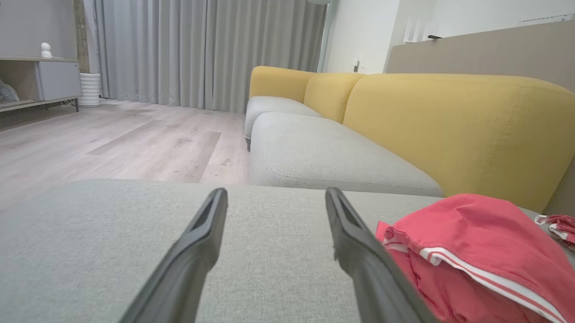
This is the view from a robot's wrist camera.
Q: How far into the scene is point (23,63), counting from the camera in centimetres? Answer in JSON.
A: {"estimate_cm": 181}
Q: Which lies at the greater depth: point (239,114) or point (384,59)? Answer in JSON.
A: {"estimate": "point (239,114)"}
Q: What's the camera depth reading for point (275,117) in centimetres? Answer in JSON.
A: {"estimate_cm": 138}
